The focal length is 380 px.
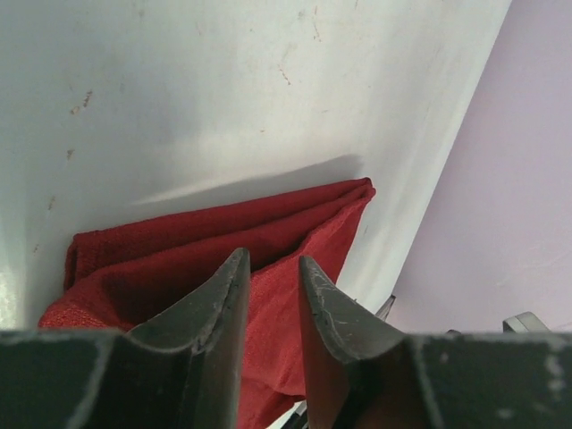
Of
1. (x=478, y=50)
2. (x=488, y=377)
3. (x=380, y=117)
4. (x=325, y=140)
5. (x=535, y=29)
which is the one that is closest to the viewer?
(x=488, y=377)

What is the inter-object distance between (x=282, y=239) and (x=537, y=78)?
568mm

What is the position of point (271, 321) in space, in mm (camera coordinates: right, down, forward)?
(-10, 73, 260)

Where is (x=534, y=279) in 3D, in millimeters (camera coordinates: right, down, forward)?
(424, 111, 661)

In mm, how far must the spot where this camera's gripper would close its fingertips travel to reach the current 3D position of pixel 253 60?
80

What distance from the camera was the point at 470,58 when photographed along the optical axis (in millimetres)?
470

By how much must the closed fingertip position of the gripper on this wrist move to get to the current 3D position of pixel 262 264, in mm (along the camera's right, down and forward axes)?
(-8, 9, 58)

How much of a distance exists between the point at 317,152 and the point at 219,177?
0.286 ft

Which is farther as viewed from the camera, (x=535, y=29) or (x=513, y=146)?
(x=513, y=146)

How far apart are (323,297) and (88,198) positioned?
78 millimetres

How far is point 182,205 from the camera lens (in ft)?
0.506

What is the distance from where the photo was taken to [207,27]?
12.7 centimetres

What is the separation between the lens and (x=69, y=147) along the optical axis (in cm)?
10.5

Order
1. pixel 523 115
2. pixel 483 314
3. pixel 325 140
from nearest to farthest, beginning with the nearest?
pixel 325 140, pixel 523 115, pixel 483 314

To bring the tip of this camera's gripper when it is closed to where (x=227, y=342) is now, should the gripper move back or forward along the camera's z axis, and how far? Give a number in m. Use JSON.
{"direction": "back", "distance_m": 0.064}

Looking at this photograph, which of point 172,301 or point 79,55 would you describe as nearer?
point 79,55

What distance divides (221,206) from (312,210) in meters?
0.074

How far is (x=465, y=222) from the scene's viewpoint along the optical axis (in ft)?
2.285

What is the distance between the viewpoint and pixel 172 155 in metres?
0.138

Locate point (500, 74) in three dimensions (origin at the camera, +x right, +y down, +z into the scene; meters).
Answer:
(0.332, -0.217, 0.600)

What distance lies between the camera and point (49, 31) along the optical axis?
8.9 cm

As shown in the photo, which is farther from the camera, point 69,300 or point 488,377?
point 69,300

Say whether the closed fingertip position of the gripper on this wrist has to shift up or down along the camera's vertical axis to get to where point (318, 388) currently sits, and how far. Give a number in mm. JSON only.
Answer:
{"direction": "down", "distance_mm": 18}

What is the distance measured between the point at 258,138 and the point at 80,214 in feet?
0.286

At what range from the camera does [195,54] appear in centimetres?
12.7

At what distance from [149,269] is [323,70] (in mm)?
132

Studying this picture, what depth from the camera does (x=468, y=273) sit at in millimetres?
722
